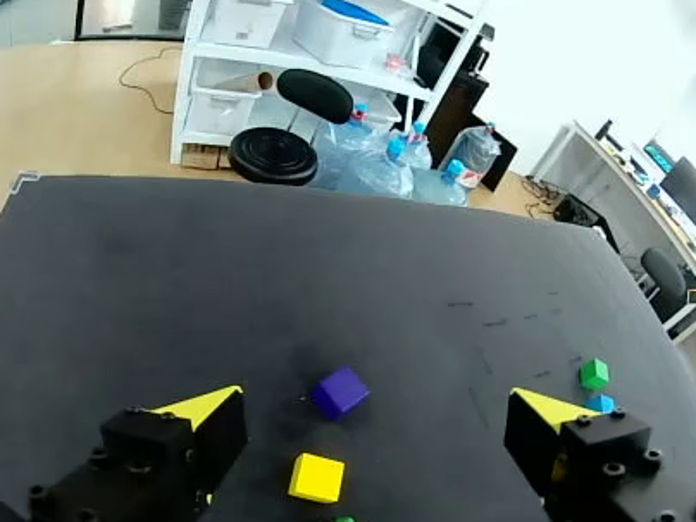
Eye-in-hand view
**How much distance separates the camera from point <428, 167>? Tell me briefly.**
1.5 m.

**Could you figure out which of the purple cube at <341, 395> and point <97, 204> is farther away? Answer in a sentence.**
Point <97, 204> lies farther out.

**in the picture how much farther away point <128, 21> is than point <219, 100>
Tell me briefly.**
Looks like 1.0 m.

**If I'm looking through this camera, how far away is point <562, 54>? Tell me briefly.**
Somewhere near 2.0 m.

**What's the distance between point <97, 204> and the purple cube at <341, 395>? Tell me briefly.**
Roughly 0.3 m in a straight line.

**How far away from the viewer does point <552, 131> sit? Tell me briefly.**
Somewhere near 2.5 m.

**Depth to point <391, 174>, please. Tell me briefly.**
Roughly 1.3 m from the viewpoint.

